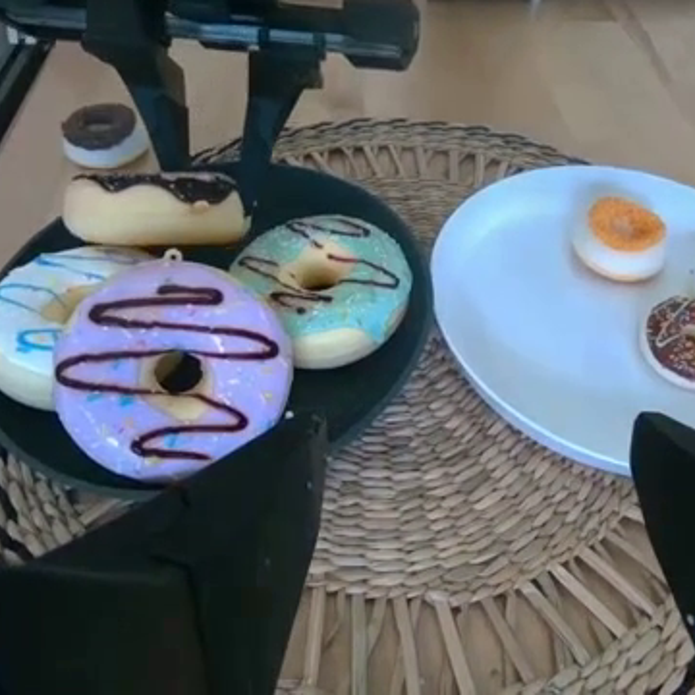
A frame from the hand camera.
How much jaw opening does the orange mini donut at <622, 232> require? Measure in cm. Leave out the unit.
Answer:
4.7
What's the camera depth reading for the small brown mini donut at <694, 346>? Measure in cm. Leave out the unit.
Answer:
29.0
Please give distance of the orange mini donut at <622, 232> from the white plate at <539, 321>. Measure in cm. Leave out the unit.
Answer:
6.8
